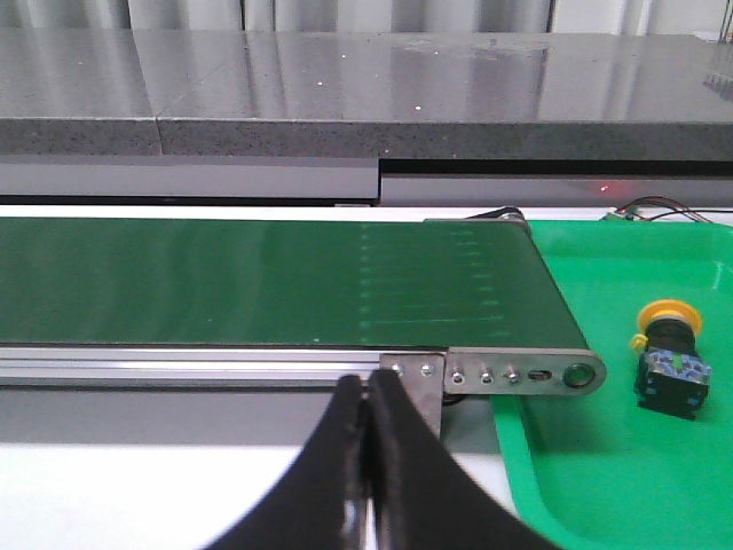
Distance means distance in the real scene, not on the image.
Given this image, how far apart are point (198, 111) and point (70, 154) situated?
13.8 cm

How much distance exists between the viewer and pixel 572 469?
0.301m

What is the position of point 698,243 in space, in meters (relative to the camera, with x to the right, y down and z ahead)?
(0.281, -0.017, 0.486)

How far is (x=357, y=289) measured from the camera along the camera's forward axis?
33.6 centimetres

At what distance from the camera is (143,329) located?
0.305 m

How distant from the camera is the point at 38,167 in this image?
595mm

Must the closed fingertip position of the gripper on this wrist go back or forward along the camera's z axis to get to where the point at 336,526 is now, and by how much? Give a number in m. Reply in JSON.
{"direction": "back", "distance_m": 0.052}

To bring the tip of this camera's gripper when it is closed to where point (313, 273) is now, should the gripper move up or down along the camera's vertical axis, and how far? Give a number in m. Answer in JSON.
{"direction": "up", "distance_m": 0.025}

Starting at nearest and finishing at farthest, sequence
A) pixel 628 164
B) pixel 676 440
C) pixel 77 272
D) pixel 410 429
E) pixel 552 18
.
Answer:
pixel 410 429 < pixel 676 440 < pixel 77 272 < pixel 628 164 < pixel 552 18

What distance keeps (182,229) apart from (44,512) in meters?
0.196

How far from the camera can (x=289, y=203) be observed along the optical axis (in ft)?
2.021

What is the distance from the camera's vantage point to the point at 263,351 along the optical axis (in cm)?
29.2

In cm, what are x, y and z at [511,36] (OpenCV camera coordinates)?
(25.8, -41.6, 103.5)

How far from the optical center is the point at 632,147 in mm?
555

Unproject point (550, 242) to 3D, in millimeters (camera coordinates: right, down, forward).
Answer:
(158, -18, 495)

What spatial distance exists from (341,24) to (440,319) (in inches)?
37.82

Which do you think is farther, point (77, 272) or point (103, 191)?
point (103, 191)

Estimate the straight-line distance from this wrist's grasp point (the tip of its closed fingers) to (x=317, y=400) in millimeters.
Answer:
252

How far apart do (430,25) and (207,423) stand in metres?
0.993

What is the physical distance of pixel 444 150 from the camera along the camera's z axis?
565 mm

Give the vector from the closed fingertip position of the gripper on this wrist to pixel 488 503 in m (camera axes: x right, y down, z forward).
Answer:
(0.014, -0.002, -0.047)

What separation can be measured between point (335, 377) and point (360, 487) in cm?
22.4

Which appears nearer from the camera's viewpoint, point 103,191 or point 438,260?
point 438,260

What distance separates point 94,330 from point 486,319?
0.213 metres

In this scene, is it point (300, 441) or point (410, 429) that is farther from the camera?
point (300, 441)

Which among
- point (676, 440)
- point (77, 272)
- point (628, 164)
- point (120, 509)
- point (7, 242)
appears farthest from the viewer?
point (628, 164)

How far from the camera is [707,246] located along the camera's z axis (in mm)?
486
